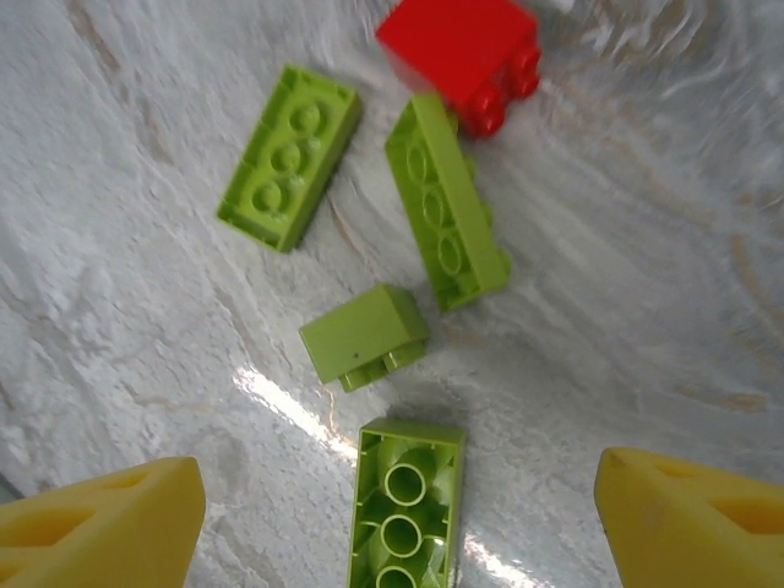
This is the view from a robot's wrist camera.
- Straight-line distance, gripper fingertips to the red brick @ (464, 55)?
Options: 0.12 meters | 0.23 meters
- 0.12 meters
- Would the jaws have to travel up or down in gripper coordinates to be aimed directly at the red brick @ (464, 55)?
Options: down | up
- up
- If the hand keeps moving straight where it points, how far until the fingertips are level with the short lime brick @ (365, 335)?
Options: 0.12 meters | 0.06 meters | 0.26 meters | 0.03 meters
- 0.06 meters
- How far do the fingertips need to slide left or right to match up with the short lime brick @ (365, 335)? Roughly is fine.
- 0.01 meters to the left
